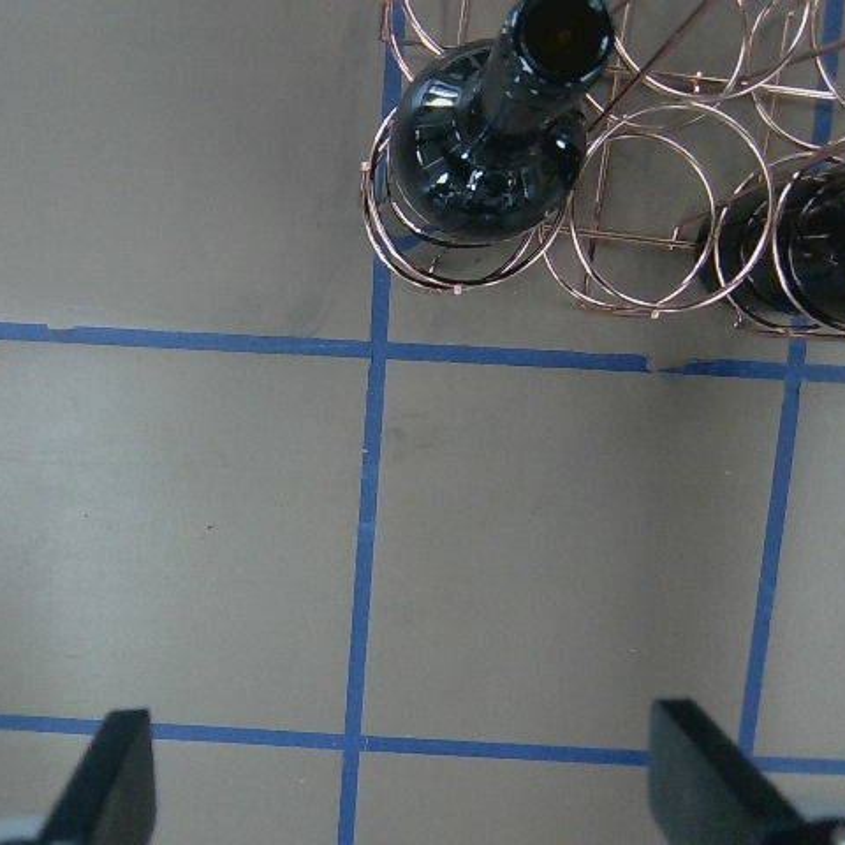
hand-cam up/down offset from the gripper axis to the bottle at (490, 124):
Up by 13.9 centimetres.
TCP to the bottle at (490, 124) along tool axis:
10.8 centimetres.
required lateral move for the bottle at (490, 124):
Right.
